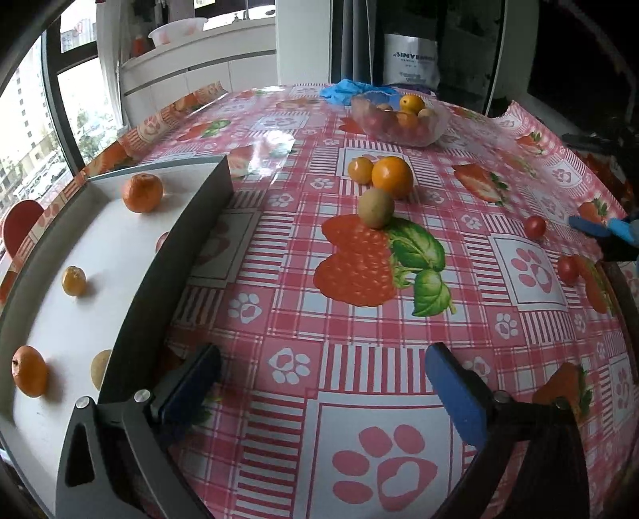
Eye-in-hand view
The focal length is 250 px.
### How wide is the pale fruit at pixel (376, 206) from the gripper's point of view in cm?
About 2.4 cm

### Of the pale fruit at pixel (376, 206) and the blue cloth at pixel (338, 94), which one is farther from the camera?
The blue cloth

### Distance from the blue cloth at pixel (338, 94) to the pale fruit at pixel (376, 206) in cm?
About 35.0 cm

